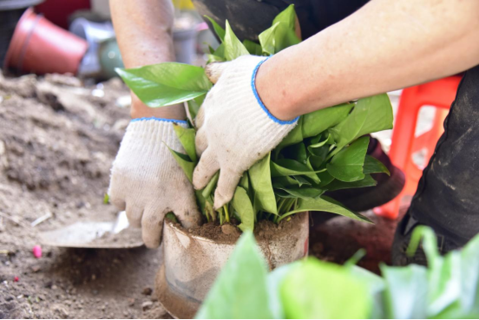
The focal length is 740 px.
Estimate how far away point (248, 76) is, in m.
0.73
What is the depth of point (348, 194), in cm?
98.6
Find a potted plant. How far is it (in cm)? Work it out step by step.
Position in the image: (266, 180)
Endpoints: (170, 310), (295, 14)
Size in the image = sqrt((295 - 170)**2 + (310 - 14)**2) = 321 px
True size ~ 34.4 cm
Depth = focal length * true size / size in the image = 740 * 34.4 / 321 = 79.3 cm
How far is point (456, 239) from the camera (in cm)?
85.7
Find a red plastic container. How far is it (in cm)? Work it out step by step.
Position in the image: (43, 47)
Endpoints: (11, 41), (83, 55)
Size in the image = sqrt((83 - 11)**2 + (55 - 41)**2) = 73 px
True size ~ 16.5 cm
Depth = focal length * true size / size in the image = 740 * 16.5 / 73 = 167.3 cm
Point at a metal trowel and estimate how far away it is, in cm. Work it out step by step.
Position in the image: (95, 235)
Endpoints: (40, 238), (141, 233)
Size in the image = sqrt((141 - 40)**2 + (238 - 233)**2) = 101 px
True size ~ 13.2 cm
Depth = focal length * true size / size in the image = 740 * 13.2 / 101 = 96.7 cm
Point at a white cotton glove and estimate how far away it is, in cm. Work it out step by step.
Position in the image: (233, 127)
Endpoints: (219, 206), (247, 55)
Size in the image = sqrt((247 - 219)**2 + (206 - 55)**2) = 154 px
True size ~ 15.5 cm
Depth = focal length * true size / size in the image = 740 * 15.5 / 154 = 74.5 cm
